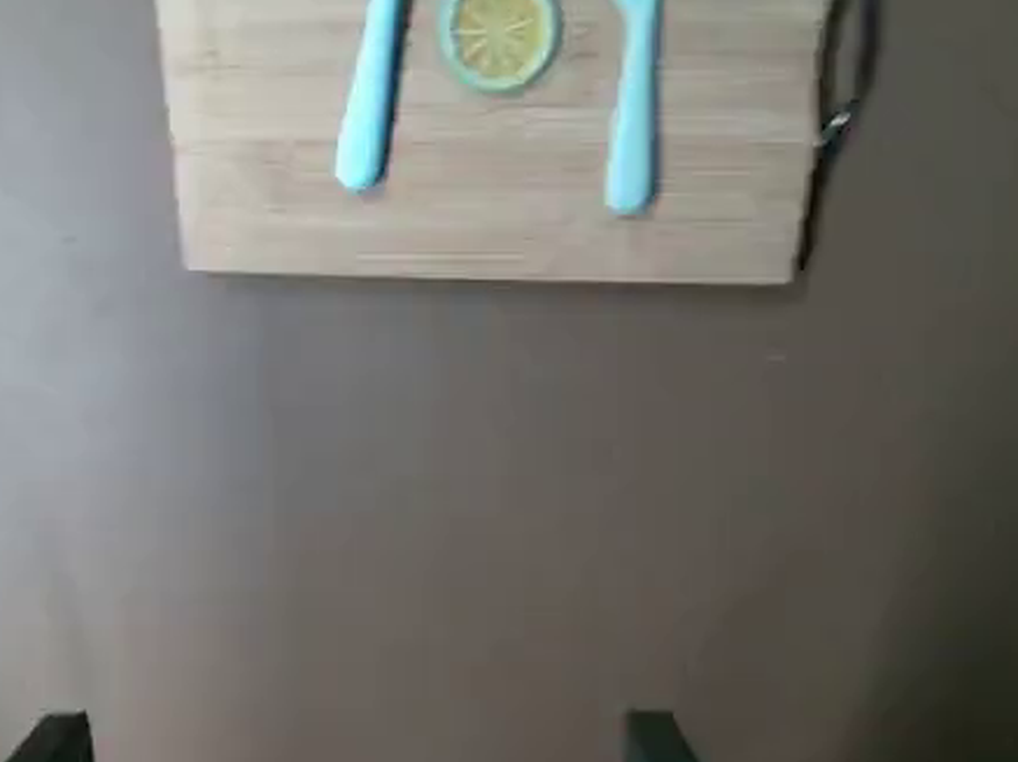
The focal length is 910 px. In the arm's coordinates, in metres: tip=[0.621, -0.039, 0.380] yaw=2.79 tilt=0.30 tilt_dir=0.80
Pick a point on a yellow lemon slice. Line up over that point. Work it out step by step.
Yellow lemon slice: at (499, 24)
Going straight down, the gripper lands at: (482, 253)
Offset right in the image ≈ 0.006 m
Offset up in the image ≈ 0.116 m
Image right, in the arm's axes = (cos(yaw), sin(yaw)) = (cos(2.79), sin(2.79)) = (-0.939, 0.344)
Image up, in the arm's axes = (-sin(yaw), cos(yaw)) = (-0.344, -0.939)
Move = offset right × image right + offset up × image up = 0.006 × (-0.939, 0.344) + 0.116 × (-0.344, -0.939) = (-0.046, -0.107) m
Goal = tip + move = (0.621, -0.039) + (-0.046, -0.107) = (0.575, -0.146) m
Distance to move = √((-0.046)² + (-0.107)²) = 0.116 m
Lined up before the move (within 0.02 m)? 0.116 ≥ 0.02, so no
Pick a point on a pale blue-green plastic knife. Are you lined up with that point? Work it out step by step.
Pale blue-green plastic knife: at (637, 15)
Going straight down, the gripper lands at: (482, 253)
Offset right in the image ≈ 0.073 m
Offset up in the image ≈ 0.120 m
Image right, in the arm's axes = (cos(yaw), sin(yaw)) = (cos(2.79), sin(2.79)) = (-0.939, 0.344)
Image up, in the arm's axes = (-sin(yaw), cos(yaw)) = (-0.344, -0.939)
Move = offset right × image right + offset up × image up = 0.073 × (-0.939, 0.344) + 0.120 × (-0.344, -0.939) = (-0.110, -0.088) m
Goal = tip + move = (0.621, -0.039) + (-0.110, -0.088) = (0.511, -0.127) m
Distance to move = √((-0.110)² + (-0.088)²) = 0.141 m
Lined up (within 0.02 m)? 0.141 ≥ 0.02, so no
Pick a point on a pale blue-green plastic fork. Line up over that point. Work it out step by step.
Pale blue-green plastic fork: at (378, 8)
Going straight down, the gripper lands at: (482, 253)
Offset right in the image ≈ -0.053 m
Offset up in the image ≈ 0.124 m
Image right, in the arm's axes = (cos(yaw), sin(yaw)) = (cos(2.79), sin(2.79)) = (-0.939, 0.344)
Image up, in the arm's axes = (-sin(yaw), cos(yaw)) = (-0.344, -0.939)
Move = offset right × image right + offset up × image up = -0.053 × (-0.939, 0.344) + 0.124 × (-0.344, -0.939) = (0.007, -0.135) m
Goal = tip + move = (0.621, -0.039) + (0.007, -0.135) = (0.628, -0.174) m
Distance to move = √(0.007² + (-0.135)²) = 0.135 m
Lined up before the move (within 0.02 m)? 0.135 ≥ 0.02, so no
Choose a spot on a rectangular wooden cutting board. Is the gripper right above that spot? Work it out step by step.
Rectangular wooden cutting board: at (273, 194)
Going straight down, the gripper lands at: (482, 253)
Offset right in the image ≈ -0.114 m
Offset up in the image ≈ 0.032 m
Image right, in the arm's axes = (cos(yaw), sin(yaw)) = (cos(2.79), sin(2.79)) = (-0.939, 0.344)
Image up, in the arm's axes = (-sin(yaw), cos(yaw)) = (-0.344, -0.939)
Move = offset right × image right + offset up × image up = -0.114 × (-0.939, 0.344) + 0.032 × (-0.344, -0.939) = (0.096, -0.069) m
Goal = tip + move = (0.621, -0.039) + (0.096, -0.069) = (0.717, -0.108) m
Distance to move = √(0.096² + (-0.069)²) = 0.118 m
Lined up (within 0.02 m)? 0.118 ≥ 0.02, so no
